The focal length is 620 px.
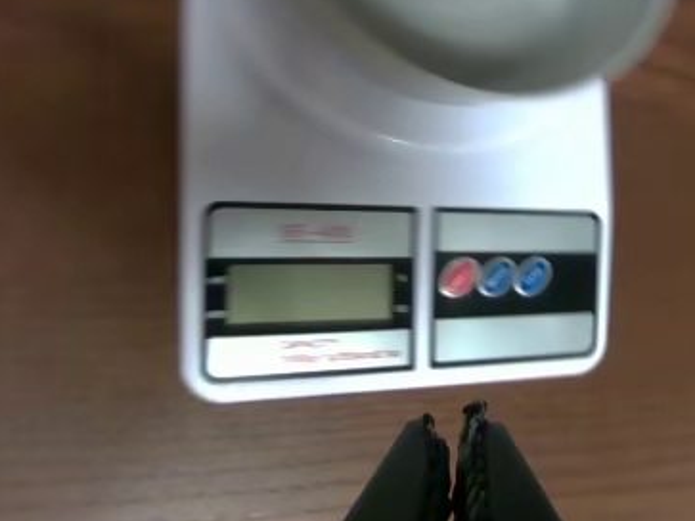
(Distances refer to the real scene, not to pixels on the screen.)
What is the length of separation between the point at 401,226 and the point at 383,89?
0.151 feet

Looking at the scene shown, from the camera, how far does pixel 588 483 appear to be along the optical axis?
0.795 feet

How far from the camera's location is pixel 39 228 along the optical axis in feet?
0.683

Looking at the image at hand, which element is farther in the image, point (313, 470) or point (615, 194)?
point (615, 194)

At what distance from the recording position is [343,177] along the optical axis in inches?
8.10

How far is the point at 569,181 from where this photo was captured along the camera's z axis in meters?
0.223

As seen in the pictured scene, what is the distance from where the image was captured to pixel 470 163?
0.215 metres

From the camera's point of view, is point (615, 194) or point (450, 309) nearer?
point (450, 309)

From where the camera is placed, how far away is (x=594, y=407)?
0.245 m

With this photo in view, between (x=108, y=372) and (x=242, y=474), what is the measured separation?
0.175 feet

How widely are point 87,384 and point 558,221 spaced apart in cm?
16.6

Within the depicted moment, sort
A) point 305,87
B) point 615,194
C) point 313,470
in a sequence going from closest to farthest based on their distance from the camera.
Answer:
point 305,87 < point 313,470 < point 615,194

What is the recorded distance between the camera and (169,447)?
21.2 centimetres

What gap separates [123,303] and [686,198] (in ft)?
0.761

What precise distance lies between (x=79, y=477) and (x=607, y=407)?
19.2 cm

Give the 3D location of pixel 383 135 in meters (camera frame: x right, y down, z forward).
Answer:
(0.012, -0.041, 0.205)

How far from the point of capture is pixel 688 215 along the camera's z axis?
261 mm

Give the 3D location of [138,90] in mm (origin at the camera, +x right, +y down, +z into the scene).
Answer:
(-67, -56, 216)

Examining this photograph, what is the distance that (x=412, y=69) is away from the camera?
0.151 m

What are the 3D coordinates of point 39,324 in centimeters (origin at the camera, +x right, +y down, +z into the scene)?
(-9.1, 1.9, 20.7)

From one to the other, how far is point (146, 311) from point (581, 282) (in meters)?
0.152

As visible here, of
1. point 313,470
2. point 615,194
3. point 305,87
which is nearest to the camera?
point 305,87

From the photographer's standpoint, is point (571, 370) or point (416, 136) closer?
point (416, 136)
